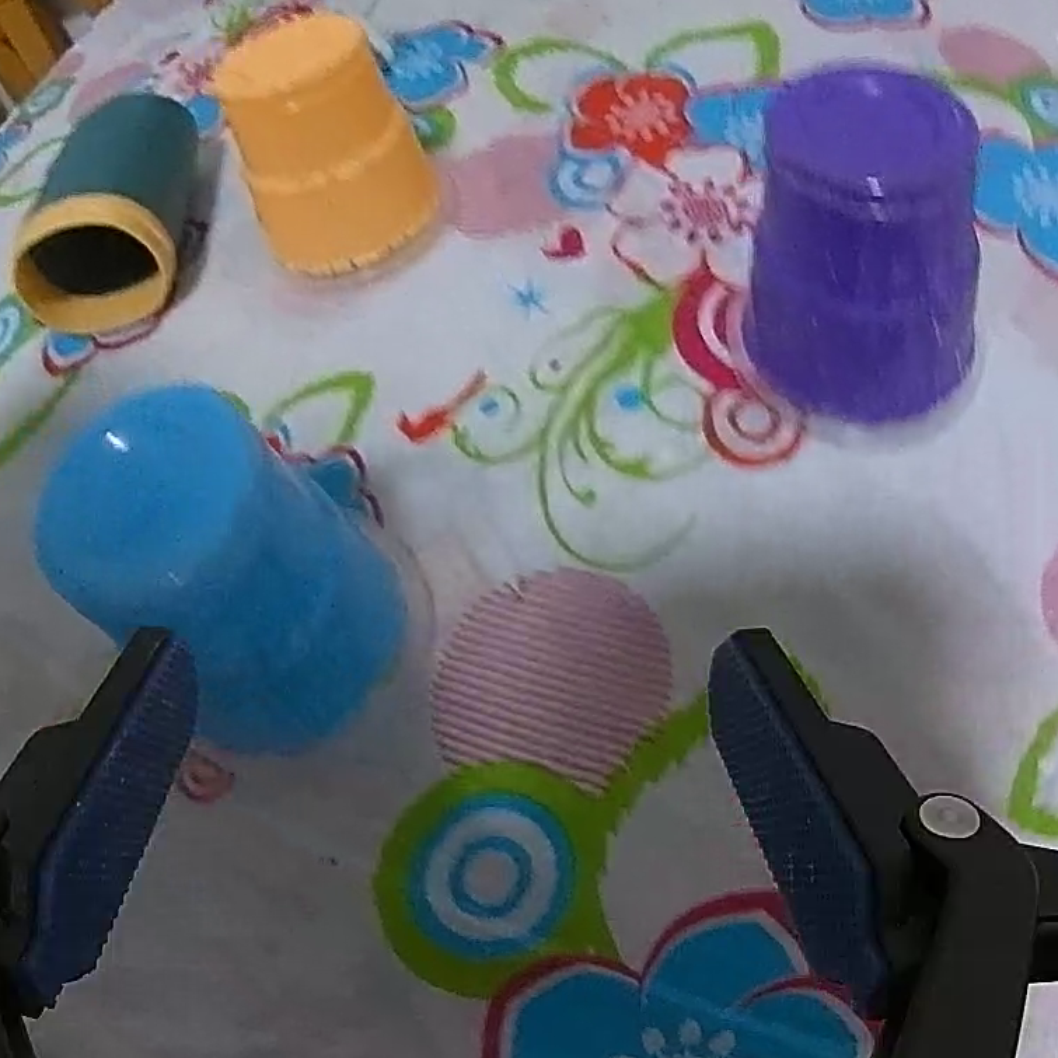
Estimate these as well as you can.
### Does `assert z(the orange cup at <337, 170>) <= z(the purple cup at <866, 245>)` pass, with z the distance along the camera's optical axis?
no

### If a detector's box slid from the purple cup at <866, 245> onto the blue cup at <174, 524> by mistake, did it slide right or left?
left

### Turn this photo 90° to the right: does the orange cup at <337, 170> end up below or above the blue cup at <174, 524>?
below

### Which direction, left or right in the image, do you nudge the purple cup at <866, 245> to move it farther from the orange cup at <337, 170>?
right

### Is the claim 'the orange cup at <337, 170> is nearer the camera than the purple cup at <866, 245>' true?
no

